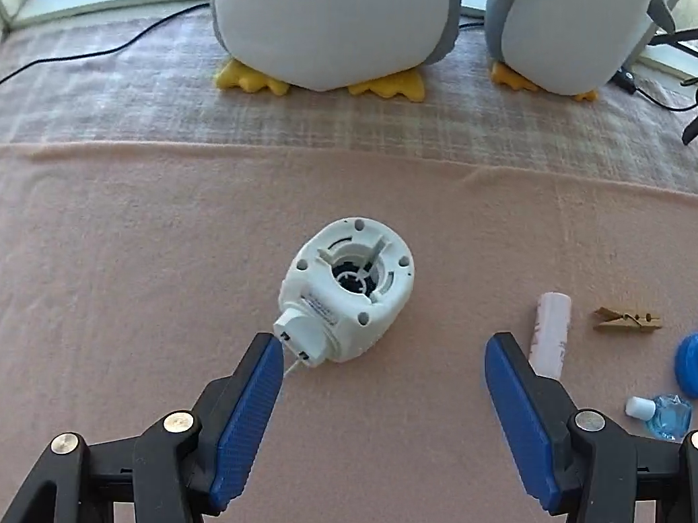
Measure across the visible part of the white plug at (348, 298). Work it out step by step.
Real span ≈ 5.0 cm
Edge pixels: (297, 254), (385, 330)
Span in the image = sqrt((385 - 297)^2 + (330 - 254)^2) = 116 px
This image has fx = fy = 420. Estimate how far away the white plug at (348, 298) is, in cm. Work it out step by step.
Distance from the camera = focal length * real span / span in the image = 420 * 5.0 / 116 = 18.1 cm
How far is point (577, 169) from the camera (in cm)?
29.0
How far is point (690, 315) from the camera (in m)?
0.249
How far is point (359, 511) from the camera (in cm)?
17.5
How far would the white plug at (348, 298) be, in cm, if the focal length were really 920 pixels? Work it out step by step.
Distance from the camera = focal length * real span / span in the image = 920 * 5.0 / 116 = 39.7 cm
